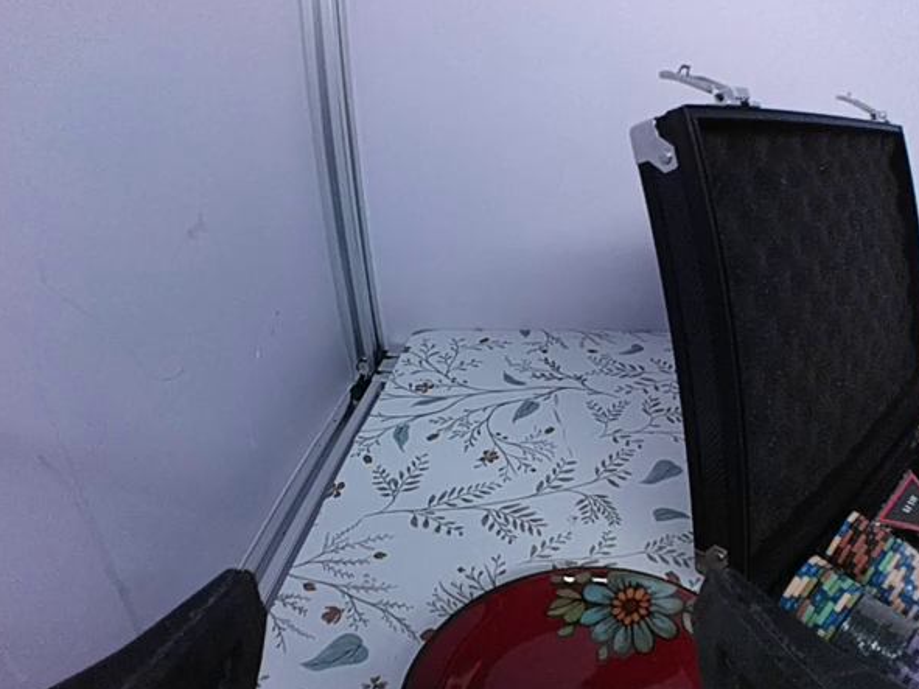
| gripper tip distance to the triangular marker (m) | 0.293 |
